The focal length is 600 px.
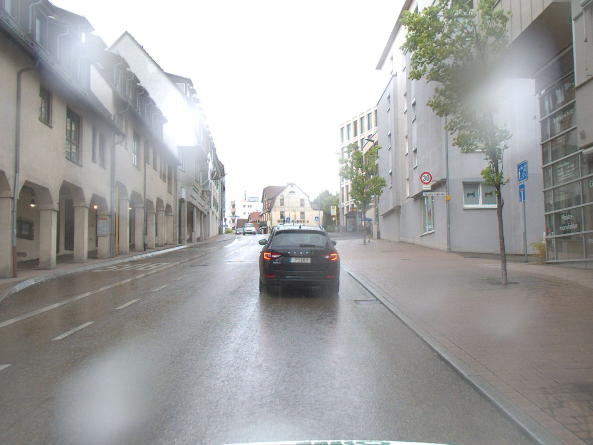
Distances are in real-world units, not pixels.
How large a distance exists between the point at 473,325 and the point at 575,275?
6.86 metres

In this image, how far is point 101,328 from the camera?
9.07 meters

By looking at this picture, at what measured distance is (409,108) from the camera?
37103 millimetres

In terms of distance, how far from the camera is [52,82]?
2151cm

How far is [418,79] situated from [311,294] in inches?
233

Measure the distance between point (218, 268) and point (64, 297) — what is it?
318 inches

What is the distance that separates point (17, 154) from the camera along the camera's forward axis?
18451mm

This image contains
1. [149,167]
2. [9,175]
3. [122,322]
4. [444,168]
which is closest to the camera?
[122,322]

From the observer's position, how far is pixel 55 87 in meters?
21.7

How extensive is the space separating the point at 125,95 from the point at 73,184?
40.8ft

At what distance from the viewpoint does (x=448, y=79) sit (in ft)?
45.9

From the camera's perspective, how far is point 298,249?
1218 cm

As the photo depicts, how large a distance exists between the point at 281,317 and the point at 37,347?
3708mm

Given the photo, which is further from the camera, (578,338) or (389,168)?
(389,168)

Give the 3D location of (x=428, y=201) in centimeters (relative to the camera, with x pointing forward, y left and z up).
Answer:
(3473, -772, 114)

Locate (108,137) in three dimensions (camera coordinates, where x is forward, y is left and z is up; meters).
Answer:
(28.57, 8.90, 3.84)

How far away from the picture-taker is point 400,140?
41735 mm

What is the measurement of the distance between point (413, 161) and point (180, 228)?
27834mm

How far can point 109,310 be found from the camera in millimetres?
11404

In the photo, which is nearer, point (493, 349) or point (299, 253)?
point (493, 349)

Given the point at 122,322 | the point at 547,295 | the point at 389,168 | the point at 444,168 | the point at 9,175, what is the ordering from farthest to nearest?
the point at 389,168 → the point at 444,168 → the point at 9,175 → the point at 547,295 → the point at 122,322

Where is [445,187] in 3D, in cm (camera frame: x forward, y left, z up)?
(2885, -723, 164)

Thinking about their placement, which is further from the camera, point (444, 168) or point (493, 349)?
point (444, 168)
